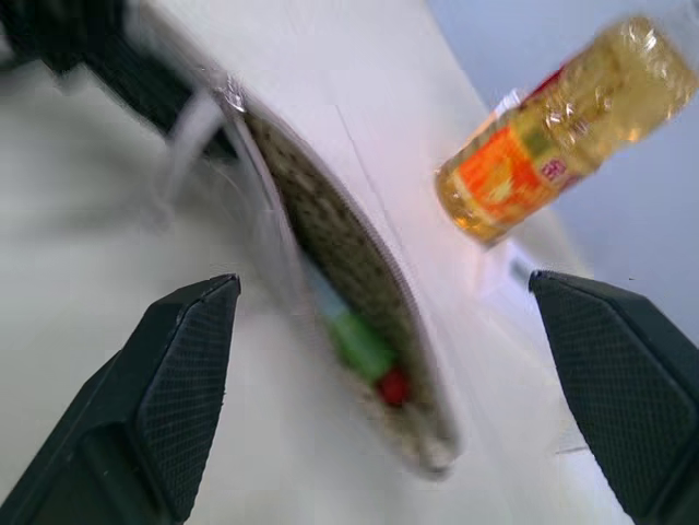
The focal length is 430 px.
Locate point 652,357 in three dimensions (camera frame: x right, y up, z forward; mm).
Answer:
(46, -14, 63)

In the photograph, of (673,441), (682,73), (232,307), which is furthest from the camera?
(682,73)

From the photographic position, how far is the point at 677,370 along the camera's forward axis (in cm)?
6.0

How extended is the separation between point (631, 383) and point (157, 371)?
0.240 ft

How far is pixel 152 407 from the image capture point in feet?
0.199

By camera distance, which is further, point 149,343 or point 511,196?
point 511,196

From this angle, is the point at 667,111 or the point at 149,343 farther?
the point at 667,111

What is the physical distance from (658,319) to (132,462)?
8.3 cm

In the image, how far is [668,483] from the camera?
0.063 m

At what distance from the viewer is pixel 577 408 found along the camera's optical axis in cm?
8.4

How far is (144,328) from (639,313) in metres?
0.082

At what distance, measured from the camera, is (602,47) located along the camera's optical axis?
33.3 centimetres

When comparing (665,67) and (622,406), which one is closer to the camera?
(622,406)

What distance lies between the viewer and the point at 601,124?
0.345m

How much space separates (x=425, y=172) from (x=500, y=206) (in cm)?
9.9

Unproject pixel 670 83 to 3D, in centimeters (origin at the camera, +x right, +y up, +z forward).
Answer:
(24.1, 13.2, 31.6)

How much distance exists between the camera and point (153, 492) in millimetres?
63

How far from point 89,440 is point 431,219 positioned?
0.404m

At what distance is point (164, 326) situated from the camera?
0.071 m

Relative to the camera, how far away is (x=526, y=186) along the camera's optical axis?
392mm

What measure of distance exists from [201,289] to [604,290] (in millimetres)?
77

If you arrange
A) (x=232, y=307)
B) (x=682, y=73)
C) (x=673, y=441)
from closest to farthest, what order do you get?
(x=673, y=441)
(x=232, y=307)
(x=682, y=73)

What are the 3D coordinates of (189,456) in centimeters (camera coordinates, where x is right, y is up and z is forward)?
(-2.6, -3.2, 7.1)
